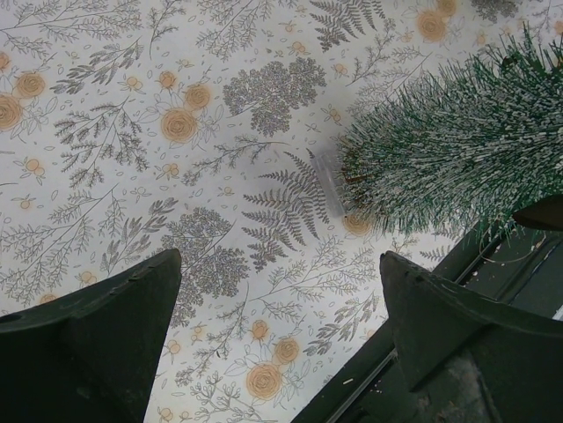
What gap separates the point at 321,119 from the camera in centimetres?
42.3

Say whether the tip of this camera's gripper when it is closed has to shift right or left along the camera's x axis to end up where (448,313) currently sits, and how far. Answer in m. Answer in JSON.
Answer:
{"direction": "right", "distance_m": 0.045}

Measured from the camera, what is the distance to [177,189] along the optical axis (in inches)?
15.12

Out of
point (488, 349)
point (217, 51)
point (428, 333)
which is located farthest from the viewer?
point (217, 51)

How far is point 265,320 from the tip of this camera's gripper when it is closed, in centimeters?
25.8

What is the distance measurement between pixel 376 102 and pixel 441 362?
1.314ft

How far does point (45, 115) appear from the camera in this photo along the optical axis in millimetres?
367

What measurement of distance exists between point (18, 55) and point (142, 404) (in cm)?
42.3

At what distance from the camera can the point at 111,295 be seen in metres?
0.092

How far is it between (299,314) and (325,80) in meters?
0.287

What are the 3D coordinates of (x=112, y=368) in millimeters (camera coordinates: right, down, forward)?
(-46, 41, 91)

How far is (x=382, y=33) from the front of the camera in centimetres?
45.1

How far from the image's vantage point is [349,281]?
40.9 cm

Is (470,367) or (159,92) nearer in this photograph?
(470,367)

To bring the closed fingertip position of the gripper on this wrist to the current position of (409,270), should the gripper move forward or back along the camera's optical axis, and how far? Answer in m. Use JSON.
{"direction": "back", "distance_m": 0.032}

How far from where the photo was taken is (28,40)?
372 mm

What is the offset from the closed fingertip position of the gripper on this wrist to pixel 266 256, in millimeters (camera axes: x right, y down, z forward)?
(-17, 28, 245)

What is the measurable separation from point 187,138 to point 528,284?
1.556ft

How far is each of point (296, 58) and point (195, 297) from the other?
1.019ft

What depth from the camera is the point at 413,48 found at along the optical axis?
458mm

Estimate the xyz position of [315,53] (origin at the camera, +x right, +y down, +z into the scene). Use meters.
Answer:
(0.041, -0.204, 0.431)

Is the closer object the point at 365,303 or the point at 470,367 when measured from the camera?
the point at 470,367

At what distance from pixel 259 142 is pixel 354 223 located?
151 mm

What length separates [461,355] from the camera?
82mm

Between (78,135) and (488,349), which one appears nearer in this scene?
(488,349)

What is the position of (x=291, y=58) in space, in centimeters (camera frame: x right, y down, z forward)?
(1.1, -19.4, 42.5)

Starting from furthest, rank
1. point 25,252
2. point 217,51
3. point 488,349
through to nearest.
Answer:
point 217,51 > point 25,252 > point 488,349
